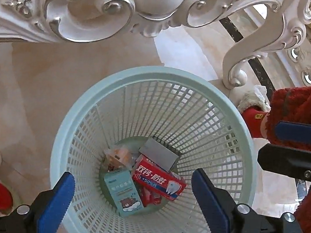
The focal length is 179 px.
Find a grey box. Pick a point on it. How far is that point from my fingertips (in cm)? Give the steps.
Where the fingertips would meet: pixel (132, 175), depth: about 13.1 cm
Grey box: pixel (160, 154), depth: about 36.0 cm
Ahead = object depth - fingertip depth = 36.0 - 13.1 = 22.9 cm
Right of the fingertips: about 5.8 cm
Down from the fingertips: about 1.7 cm
Distance = sqrt(ahead^2 + right^2 + down^2) = sqrt(22.9^2 + 5.8^2 + 1.7^2) = 23.7 cm
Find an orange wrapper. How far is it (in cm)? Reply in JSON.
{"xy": [118, 157], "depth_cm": 33.6}
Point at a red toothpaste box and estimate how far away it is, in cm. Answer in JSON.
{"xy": [159, 179], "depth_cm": 33.6}
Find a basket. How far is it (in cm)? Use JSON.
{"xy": [86, 144], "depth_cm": 23.5}
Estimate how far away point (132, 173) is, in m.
0.335
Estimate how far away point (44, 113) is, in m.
0.414
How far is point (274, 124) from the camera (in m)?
0.290
